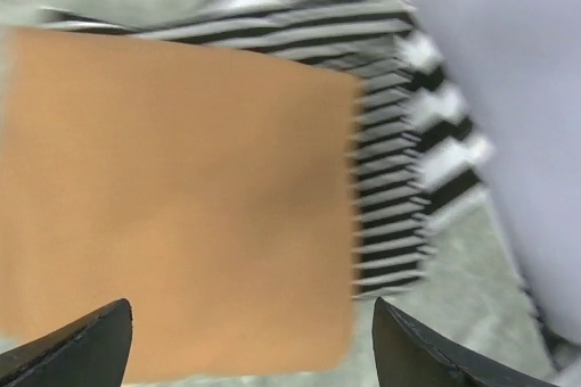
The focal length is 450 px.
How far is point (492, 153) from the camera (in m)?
0.35
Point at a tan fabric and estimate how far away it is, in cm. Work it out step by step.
Position in the image: (169, 176)
Edges: (158, 380), (188, 45)
Apparent span = sqrt((188 - 158)**2 + (380 - 45)**2) = 336 px
Real span ~ 17.7 cm
Distance = focal length * real span / apparent span = 450 * 17.7 / 336 = 23.7 cm
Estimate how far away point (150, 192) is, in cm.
22.8
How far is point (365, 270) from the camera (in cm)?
26.0
